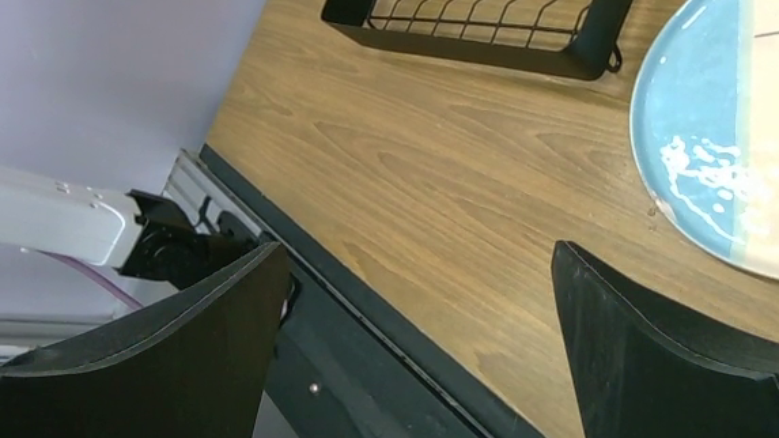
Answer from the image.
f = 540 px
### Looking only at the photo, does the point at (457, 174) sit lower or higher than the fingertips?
higher

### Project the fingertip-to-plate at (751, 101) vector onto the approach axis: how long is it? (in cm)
16.0

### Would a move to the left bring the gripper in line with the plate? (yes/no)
no

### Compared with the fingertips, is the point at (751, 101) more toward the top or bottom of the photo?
top

